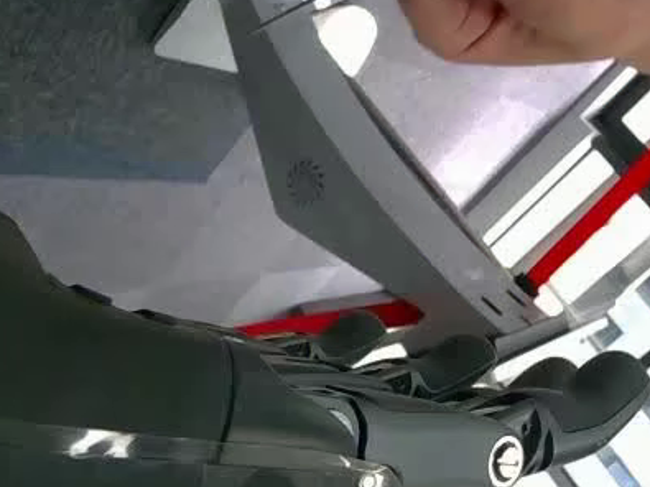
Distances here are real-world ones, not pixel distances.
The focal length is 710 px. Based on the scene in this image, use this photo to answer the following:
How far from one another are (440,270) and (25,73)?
36.79 inches

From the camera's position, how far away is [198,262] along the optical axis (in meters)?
2.533

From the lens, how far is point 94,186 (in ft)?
6.334

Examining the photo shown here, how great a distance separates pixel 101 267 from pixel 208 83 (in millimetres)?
746

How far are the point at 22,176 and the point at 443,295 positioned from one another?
1.079 metres

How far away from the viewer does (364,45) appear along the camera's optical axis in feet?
6.556

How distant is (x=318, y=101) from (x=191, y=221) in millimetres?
992

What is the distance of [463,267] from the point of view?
50.81 inches

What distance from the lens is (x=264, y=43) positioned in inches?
56.32

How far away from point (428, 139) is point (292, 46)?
132.3 cm

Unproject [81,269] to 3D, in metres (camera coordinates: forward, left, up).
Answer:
(2.205, 0.684, -0.068)

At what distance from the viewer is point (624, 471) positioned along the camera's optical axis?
352.5cm

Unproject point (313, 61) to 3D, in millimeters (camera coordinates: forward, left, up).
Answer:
(1510, 21, 386)

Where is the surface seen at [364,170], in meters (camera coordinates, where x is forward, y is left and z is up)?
(1.342, -0.078, 0.139)

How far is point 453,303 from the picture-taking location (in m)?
1.198

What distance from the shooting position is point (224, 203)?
2.306 m

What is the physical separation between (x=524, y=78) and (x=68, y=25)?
181.1cm

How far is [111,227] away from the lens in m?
2.115
